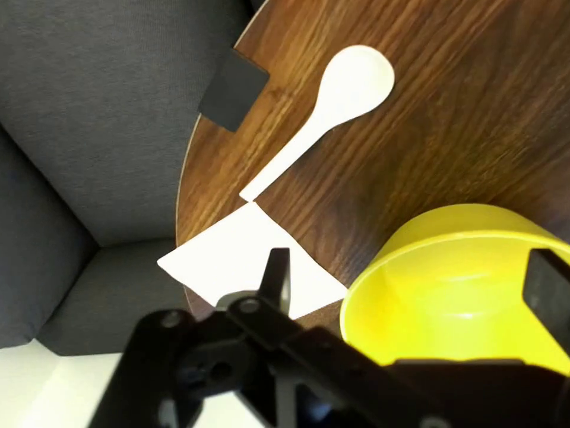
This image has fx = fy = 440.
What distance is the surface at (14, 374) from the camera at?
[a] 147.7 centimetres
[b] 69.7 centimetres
a
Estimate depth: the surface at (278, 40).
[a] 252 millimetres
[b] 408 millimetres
a
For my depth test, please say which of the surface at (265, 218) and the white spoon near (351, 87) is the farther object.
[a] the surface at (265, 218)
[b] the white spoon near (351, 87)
a
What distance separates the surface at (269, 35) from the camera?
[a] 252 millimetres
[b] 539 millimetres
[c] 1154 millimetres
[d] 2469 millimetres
a
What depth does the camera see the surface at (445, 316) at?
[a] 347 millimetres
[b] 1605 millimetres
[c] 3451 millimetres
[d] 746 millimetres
a
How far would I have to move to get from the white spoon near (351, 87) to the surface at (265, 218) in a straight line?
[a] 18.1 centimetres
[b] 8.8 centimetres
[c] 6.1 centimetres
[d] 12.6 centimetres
d
